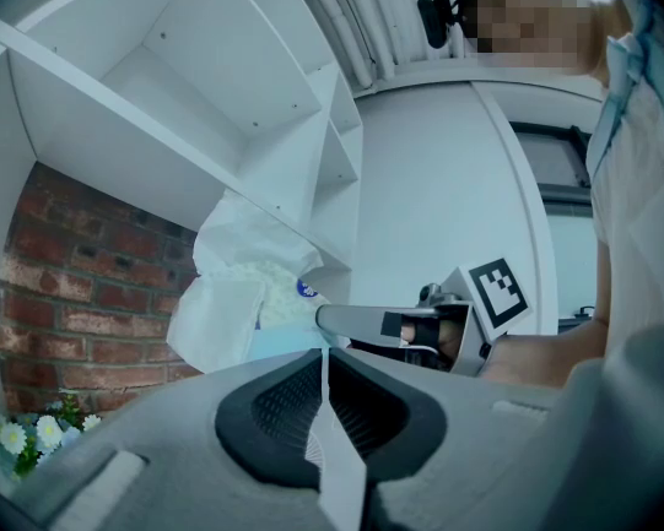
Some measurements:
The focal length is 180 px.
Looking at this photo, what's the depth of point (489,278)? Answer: 12.6 cm
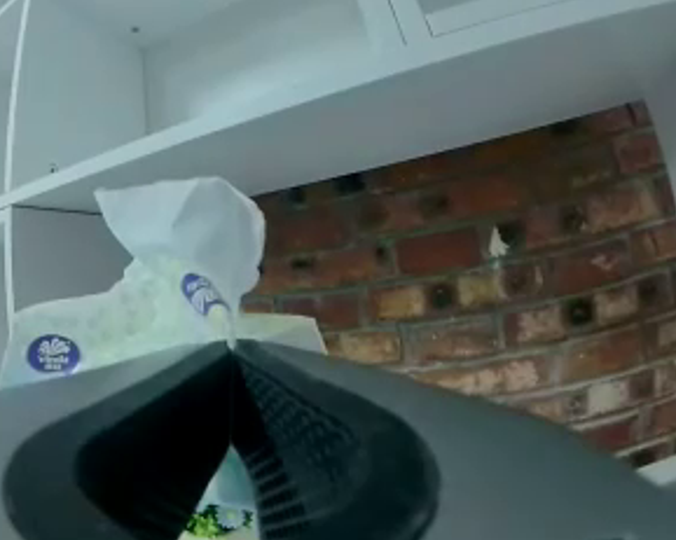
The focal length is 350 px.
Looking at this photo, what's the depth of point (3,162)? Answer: 44.1 cm
